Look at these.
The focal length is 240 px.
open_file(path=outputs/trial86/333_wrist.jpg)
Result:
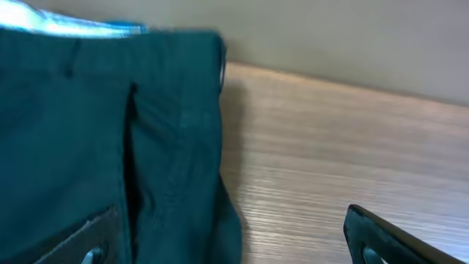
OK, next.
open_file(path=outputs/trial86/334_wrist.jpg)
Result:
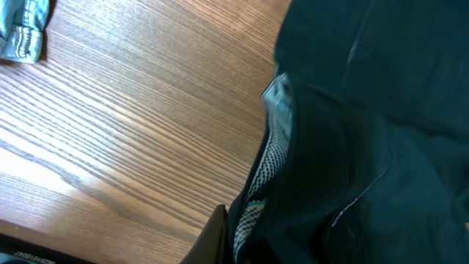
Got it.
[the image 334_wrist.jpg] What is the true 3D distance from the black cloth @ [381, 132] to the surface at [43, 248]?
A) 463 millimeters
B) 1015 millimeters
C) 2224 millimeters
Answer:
A
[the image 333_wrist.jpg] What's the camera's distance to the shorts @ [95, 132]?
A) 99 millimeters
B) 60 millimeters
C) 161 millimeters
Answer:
C
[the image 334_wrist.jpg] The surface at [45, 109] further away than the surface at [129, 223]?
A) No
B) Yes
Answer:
A
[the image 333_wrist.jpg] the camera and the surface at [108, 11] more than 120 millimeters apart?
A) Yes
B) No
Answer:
A
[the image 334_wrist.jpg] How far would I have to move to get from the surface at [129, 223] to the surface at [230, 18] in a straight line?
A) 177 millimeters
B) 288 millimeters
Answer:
B
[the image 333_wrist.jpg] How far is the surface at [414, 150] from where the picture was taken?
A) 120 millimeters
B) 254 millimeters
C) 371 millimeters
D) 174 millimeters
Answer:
B
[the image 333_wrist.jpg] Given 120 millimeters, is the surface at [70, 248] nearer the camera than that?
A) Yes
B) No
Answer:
A
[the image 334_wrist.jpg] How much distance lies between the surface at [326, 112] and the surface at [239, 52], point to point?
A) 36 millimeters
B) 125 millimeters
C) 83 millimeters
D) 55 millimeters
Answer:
B
